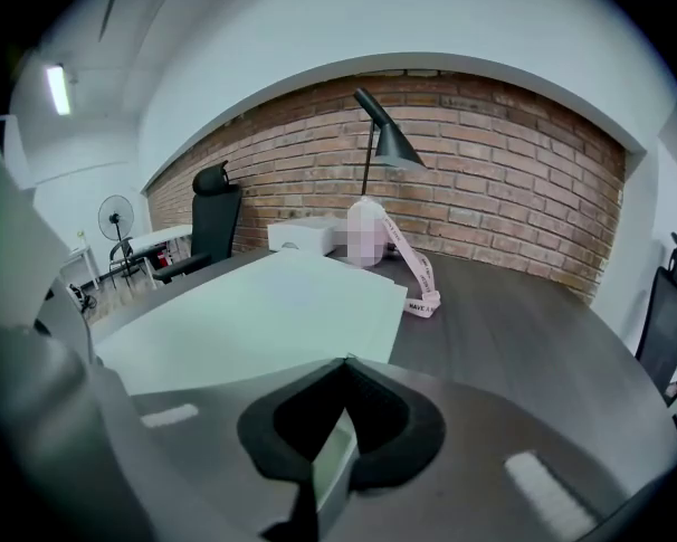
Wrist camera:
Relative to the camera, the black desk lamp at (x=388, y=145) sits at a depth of 38cm.
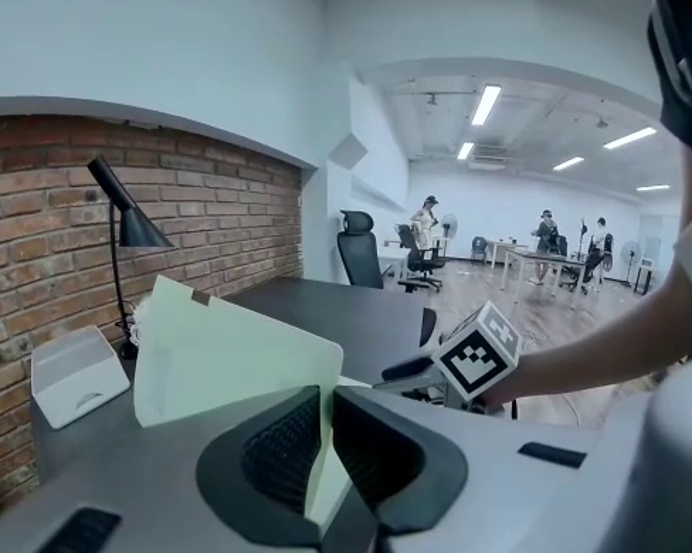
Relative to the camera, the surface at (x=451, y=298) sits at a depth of 310cm.
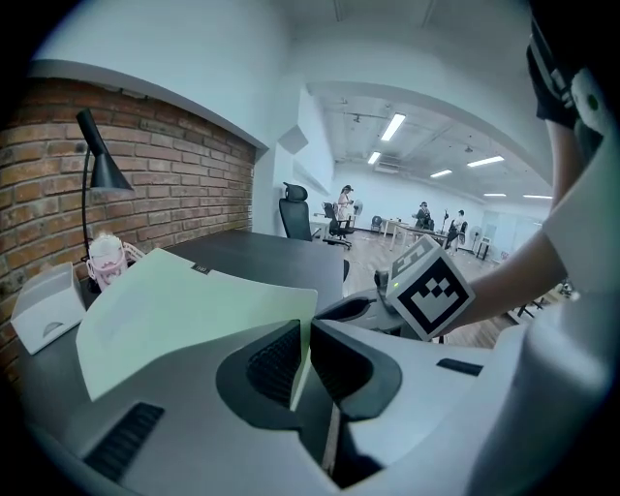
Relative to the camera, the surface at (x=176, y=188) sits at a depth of 55cm.
